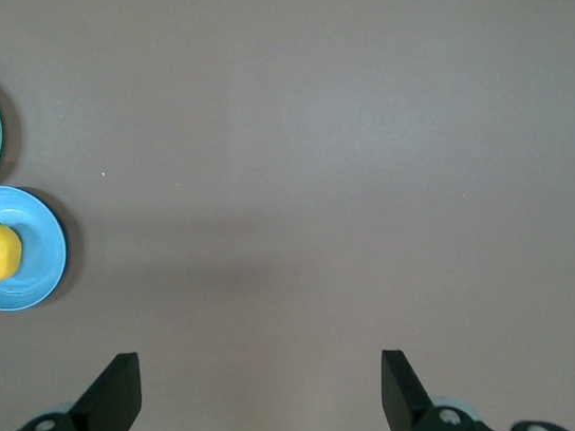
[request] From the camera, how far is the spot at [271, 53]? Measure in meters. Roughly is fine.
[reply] 0.60
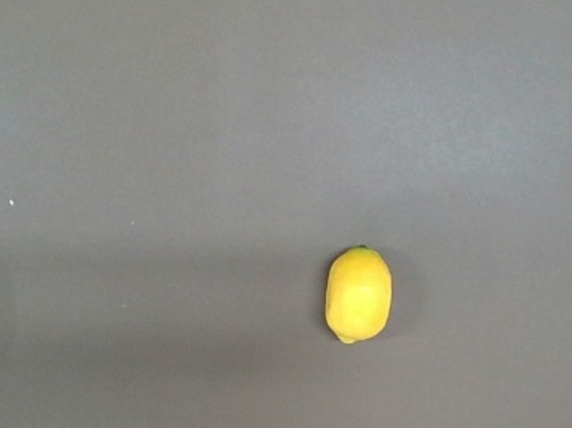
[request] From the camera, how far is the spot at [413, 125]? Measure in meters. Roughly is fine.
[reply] 0.58
